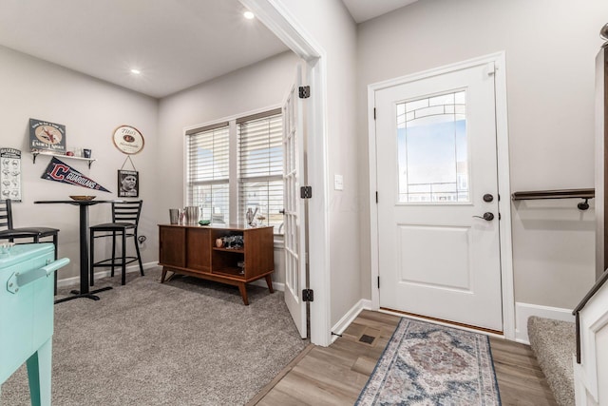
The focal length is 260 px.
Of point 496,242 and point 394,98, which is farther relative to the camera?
point 394,98

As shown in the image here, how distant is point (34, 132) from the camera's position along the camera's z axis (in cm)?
300

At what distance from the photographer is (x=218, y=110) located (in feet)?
11.8

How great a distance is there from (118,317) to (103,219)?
194cm

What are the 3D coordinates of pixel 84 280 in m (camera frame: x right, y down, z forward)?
(-2.37, 0.83, 2.81)

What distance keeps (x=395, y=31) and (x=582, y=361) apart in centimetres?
251

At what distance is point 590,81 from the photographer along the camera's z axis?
1659 mm

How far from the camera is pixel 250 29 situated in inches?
104

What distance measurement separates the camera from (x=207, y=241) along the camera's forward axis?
9.66 ft

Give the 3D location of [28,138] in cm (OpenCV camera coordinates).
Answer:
(-315, -74, 298)

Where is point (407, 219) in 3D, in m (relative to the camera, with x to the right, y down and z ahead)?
(0.89, 0.14, 2.25)

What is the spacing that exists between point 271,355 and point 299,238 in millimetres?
794

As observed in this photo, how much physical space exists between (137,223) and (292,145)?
9.26ft

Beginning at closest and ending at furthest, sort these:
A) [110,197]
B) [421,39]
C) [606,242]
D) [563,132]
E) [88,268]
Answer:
[606,242], [563,132], [421,39], [88,268], [110,197]

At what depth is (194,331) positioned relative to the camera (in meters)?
2.05

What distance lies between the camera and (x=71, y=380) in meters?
1.47

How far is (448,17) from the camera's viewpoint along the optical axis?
2094mm

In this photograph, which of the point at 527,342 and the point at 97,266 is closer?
the point at 527,342

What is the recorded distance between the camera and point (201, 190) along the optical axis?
3.88m

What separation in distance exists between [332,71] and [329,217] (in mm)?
1127

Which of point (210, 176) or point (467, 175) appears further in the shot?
point (210, 176)

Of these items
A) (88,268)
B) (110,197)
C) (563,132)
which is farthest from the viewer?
(110,197)

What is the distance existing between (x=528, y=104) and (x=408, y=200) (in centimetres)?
104
